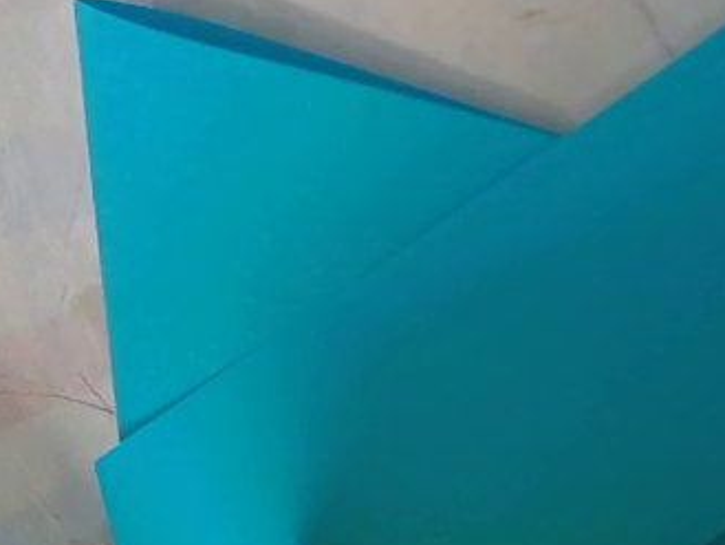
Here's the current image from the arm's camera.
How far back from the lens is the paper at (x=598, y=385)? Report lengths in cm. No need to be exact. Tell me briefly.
About 6 cm from the camera.

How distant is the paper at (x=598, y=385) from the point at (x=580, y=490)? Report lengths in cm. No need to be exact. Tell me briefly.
Roughly 1 cm in a straight line.

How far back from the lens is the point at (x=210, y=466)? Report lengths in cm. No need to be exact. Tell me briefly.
Roughly 10 cm from the viewpoint.

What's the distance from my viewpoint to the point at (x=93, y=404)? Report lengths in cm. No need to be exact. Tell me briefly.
Depth: 12 cm.

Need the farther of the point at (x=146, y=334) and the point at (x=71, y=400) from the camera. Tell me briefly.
The point at (x=71, y=400) sits farther back.

